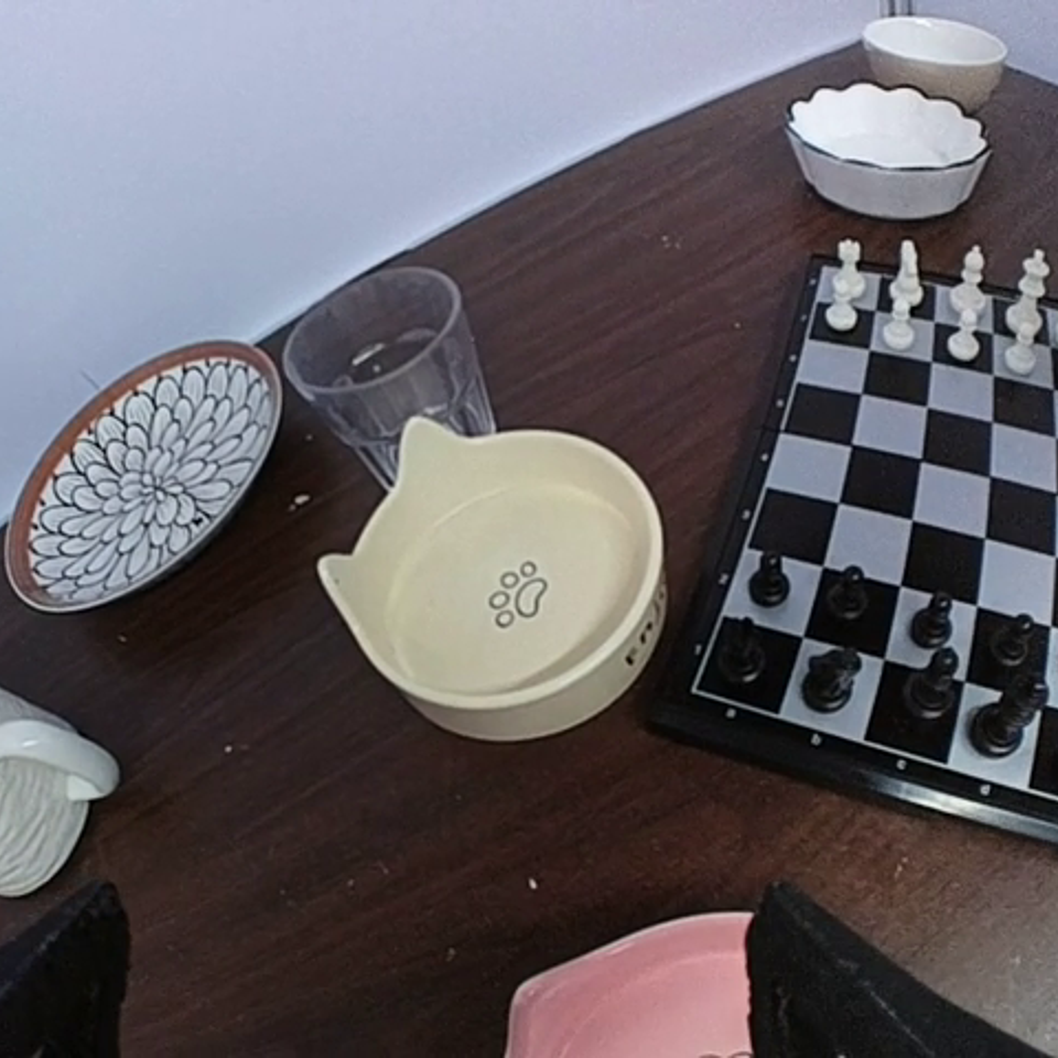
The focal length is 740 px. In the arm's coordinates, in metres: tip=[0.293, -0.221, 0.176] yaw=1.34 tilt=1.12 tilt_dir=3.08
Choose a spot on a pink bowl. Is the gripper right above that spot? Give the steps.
Pink bowl: pixel (664, 992)
Spot straight below the gripper: (588, 995)
Error right in the picture ~ 0.024 m
Error up in the picture ~ -0.002 m
Picture right, in the arm's axes = (cos(yaw), sin(yaw)) = (cos(1.34), sin(1.34)) = (0.229, 0.973)
Picture up, in the arm's axes = (-sin(yaw), cos(yaw)) = (-0.973, 0.229)
Move = error right * picture right + error up * picture up = 0.024 * (0.229, 0.973) + (-0.002) * (-0.973, 0.229) = (0.007, 0.023) m
Goal = tip + move = (0.293, -0.221) + (0.007, 0.023) = (0.300, -0.198) m
Length of the move = sqrt(0.007**2 + 0.023**2) = 0.024 m
Lined up (within 0.02 m)? 0.024 >= 0.02, so no
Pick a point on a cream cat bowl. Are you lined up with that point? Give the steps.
Cream cat bowl: pixel (503, 583)
Spot straight below the gripper: (588, 995)
Error right in the picture ~ -0.023 m
Error up in the picture ~ 0.166 m
Picture right, in the arm's axes = (cos(yaw), sin(yaw)) = (cos(1.34), sin(1.34)) = (0.229, 0.973)
Picture up, in the arm's axes = (-sin(yaw), cos(yaw)) = (-0.973, 0.229)
Move = error right * picture right + error up * picture up = -0.023 * (0.229, 0.973) + 0.166 * (-0.973, 0.229) = (-0.167, 0.016) m
Goal = tip + move = (0.293, -0.221) + (-0.167, 0.016) = (0.126, -0.205) m
Length of the move = sqrt((-0.167)**2 + 0.016**2) = 0.168 m
Lined up (within 0.02 m)? 0.168 >= 0.02, so no
